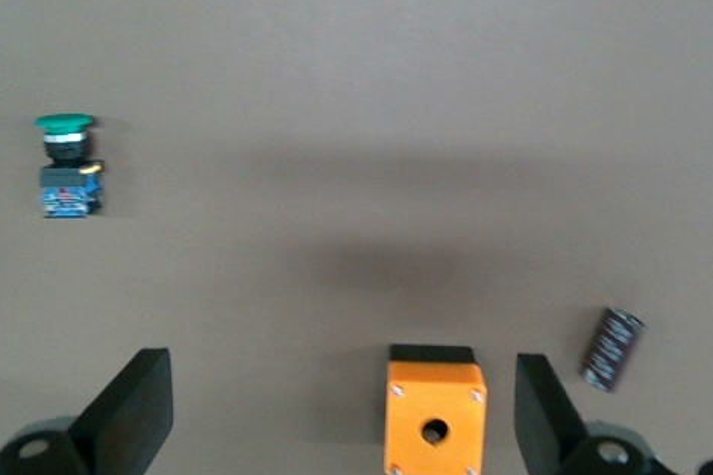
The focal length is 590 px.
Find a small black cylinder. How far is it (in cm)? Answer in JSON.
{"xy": [610, 348], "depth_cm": 47.1}
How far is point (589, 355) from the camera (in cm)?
49.0
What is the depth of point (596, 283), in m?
0.486
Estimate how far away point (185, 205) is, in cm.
47.9
